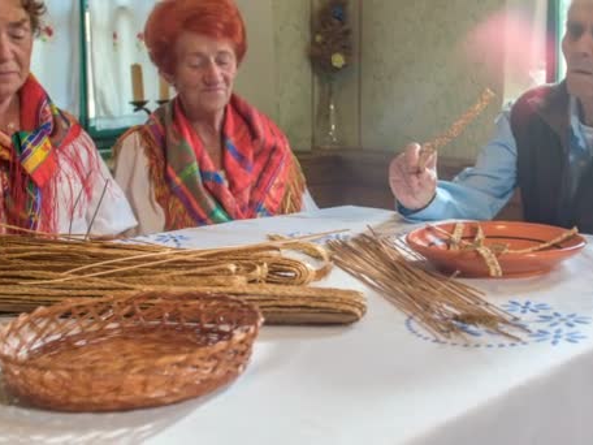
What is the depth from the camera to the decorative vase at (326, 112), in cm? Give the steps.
Edges: (326, 75), (326, 149)
Actual span across the view ≈ 29.3 cm
Apparent span = 149 - 75 = 74 px
Focal length ≈ 800 px
Distance from the camera = focal length · actual span / apparent span = 800 · 29.3 / 74 = 316.8 cm
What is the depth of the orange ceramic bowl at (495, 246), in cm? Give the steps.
Edges: (405, 241), (586, 241)
Actual span across the view ≈ 25.7 cm
Apparent span = 586 - 405 = 181 px
Distance from the camera = focal length · actual span / apparent span = 800 · 25.7 / 181 = 113.6 cm
